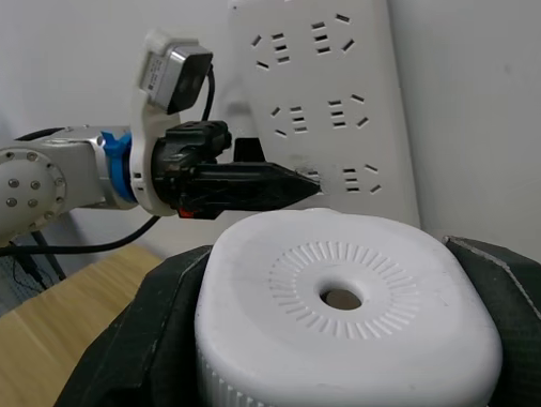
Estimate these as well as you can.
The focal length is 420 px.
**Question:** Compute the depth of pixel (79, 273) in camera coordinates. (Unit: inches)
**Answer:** 27.5 inches

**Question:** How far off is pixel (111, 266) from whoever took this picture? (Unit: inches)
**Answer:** 27.6 inches

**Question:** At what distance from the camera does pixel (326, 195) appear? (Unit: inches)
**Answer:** 10.6 inches

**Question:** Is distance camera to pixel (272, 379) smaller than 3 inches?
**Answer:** yes

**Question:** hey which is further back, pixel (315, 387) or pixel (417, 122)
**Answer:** pixel (417, 122)

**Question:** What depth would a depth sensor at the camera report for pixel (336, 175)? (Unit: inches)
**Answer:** 10.2 inches

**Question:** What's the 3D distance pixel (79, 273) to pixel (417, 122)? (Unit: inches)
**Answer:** 24.8 inches

